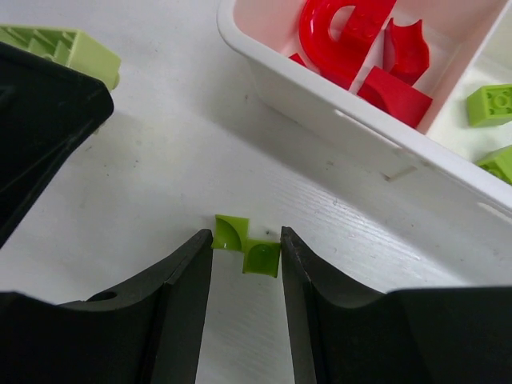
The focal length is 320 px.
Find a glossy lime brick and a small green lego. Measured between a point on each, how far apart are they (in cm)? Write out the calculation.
Glossy lime brick: at (72, 48), depth ≈ 10.4 cm
Small green lego: at (490, 106), depth ≈ 14.7 cm
Offset across the image ≈ 17.1 cm
Depth offset = 14.7 − 10.4 = 4.3 cm
Total distance = √(offset across the image² + depth offset²) = √(17.1² + 4.3²) = 17.6 cm
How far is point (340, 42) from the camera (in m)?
0.157
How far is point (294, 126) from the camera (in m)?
0.170
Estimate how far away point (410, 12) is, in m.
0.161
